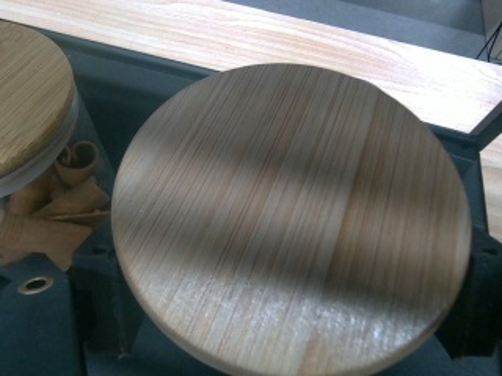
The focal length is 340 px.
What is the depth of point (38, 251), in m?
0.132
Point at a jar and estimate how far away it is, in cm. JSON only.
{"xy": [13, 171], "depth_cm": 8.9}
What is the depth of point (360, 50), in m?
0.280
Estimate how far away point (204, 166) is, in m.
0.062
